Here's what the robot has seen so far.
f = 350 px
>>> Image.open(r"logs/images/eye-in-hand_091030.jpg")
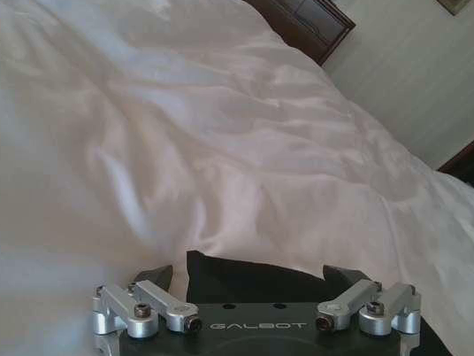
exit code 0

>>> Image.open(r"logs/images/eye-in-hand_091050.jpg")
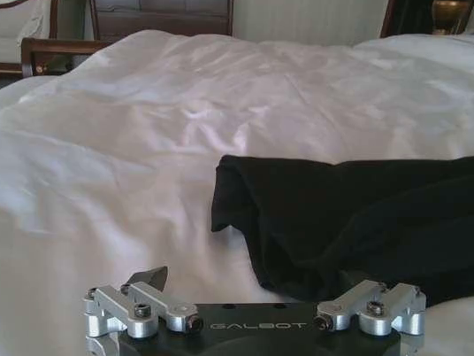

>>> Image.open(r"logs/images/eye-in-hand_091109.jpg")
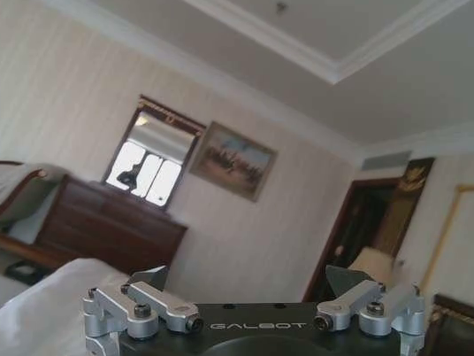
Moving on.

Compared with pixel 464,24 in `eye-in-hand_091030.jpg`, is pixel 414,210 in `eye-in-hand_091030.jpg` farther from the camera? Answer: no
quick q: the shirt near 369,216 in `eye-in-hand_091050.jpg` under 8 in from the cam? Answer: no
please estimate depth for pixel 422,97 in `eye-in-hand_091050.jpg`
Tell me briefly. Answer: That's 29.2 in.
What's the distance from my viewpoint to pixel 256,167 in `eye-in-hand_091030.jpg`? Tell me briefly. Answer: Its depth is about 14.5 in.
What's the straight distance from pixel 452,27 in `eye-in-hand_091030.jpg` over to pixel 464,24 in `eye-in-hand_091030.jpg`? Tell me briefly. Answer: roughly 3.2 in
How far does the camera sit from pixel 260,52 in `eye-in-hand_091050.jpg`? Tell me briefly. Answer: Looks like 43.7 in.
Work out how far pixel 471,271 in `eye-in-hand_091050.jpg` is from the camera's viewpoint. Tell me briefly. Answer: The camera is 10.1 in from pixel 471,271 in `eye-in-hand_091050.jpg`.
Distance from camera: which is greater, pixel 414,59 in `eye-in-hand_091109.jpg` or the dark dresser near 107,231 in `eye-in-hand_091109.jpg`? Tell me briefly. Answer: Farther: the dark dresser near 107,231 in `eye-in-hand_091109.jpg`
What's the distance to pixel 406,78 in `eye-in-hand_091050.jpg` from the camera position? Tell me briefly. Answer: Estimated at 35.8 in.
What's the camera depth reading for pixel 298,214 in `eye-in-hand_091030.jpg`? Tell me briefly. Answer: That's 12.9 in.
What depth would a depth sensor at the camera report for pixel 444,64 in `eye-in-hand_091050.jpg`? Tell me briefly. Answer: 47.6 in from the camera.
